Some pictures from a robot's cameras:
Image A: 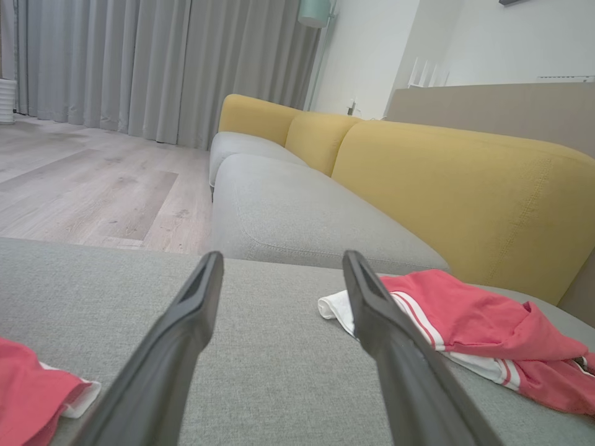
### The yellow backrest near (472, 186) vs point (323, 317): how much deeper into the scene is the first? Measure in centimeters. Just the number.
50.0

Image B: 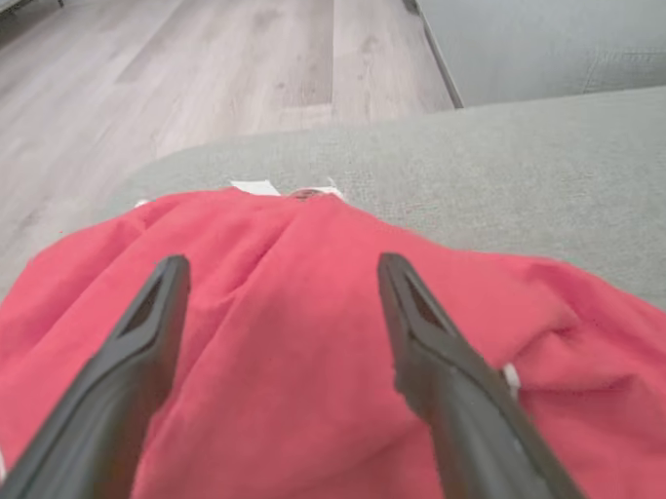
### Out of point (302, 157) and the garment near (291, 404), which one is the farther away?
point (302, 157)

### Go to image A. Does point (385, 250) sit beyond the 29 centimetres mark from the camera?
yes

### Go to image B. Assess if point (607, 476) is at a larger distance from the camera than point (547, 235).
no

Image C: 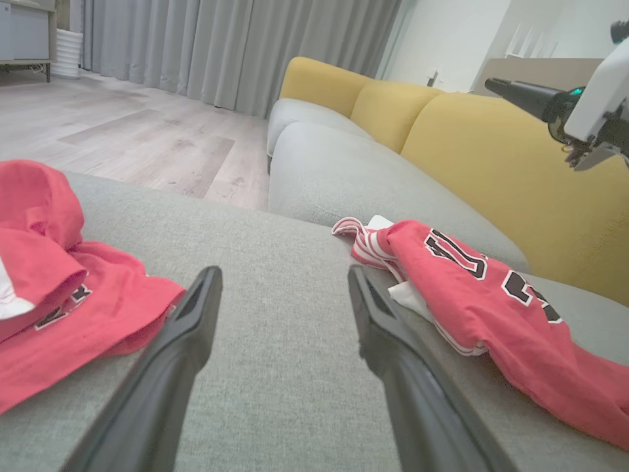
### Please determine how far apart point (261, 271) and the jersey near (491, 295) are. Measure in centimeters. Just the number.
18.5

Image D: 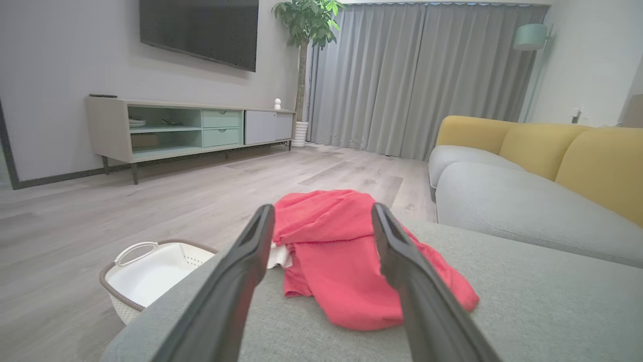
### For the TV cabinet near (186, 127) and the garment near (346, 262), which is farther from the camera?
TV cabinet

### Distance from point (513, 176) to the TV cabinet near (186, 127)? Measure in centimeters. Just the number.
203.0

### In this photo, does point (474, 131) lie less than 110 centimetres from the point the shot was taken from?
no

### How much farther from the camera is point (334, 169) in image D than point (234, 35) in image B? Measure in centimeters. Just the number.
80.6

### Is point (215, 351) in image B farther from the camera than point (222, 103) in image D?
no

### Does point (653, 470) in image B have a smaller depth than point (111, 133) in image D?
yes

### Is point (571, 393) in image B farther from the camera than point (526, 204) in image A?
no

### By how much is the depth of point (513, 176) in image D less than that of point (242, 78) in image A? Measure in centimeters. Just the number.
223.0

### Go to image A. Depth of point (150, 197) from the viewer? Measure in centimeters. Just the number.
160.2

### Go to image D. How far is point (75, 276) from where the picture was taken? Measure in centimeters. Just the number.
74.3

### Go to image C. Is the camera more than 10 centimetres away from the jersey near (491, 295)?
yes

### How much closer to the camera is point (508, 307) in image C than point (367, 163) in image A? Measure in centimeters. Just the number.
112.1

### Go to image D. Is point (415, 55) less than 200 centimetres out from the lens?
no

